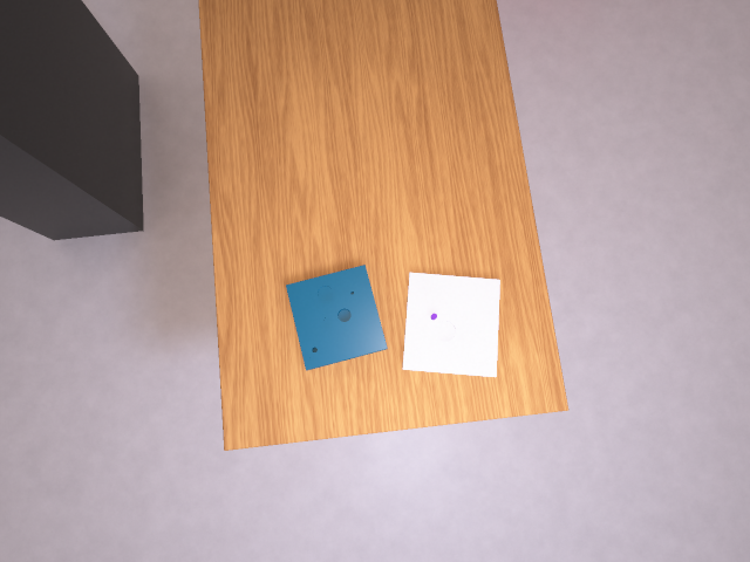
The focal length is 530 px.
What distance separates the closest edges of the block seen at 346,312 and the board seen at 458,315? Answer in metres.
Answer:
0.031
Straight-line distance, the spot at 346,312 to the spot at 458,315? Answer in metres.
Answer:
0.215
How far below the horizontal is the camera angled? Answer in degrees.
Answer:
79
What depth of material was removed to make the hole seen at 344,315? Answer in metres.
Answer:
0.015
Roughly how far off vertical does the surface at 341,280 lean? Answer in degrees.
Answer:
90
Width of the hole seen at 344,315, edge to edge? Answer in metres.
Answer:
0.025
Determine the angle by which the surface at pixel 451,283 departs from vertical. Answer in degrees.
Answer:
90
